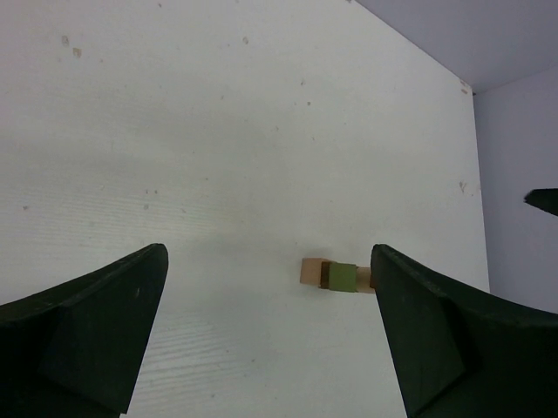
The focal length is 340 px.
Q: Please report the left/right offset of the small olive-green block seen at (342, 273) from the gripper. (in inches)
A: right by 2.8
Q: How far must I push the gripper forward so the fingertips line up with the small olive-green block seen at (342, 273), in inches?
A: 4.5
